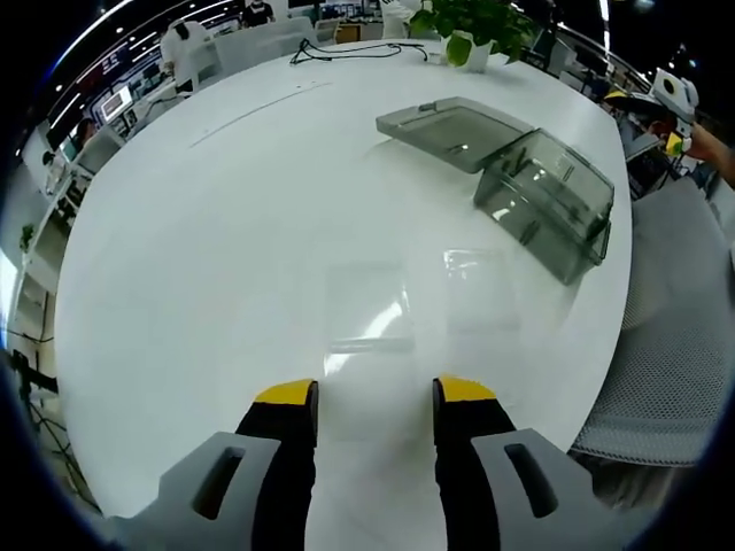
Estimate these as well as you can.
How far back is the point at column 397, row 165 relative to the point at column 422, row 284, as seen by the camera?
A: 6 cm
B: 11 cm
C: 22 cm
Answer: A: 6 cm
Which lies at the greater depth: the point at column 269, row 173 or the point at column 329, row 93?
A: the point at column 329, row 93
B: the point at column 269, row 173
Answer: A: the point at column 329, row 93
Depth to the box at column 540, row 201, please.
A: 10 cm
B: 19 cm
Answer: B: 19 cm
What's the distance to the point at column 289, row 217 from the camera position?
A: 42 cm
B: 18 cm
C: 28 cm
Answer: B: 18 cm
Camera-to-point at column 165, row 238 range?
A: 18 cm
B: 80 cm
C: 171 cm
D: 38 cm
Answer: A: 18 cm
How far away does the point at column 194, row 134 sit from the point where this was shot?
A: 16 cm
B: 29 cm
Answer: B: 29 cm
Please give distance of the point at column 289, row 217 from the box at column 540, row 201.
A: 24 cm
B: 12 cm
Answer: A: 24 cm
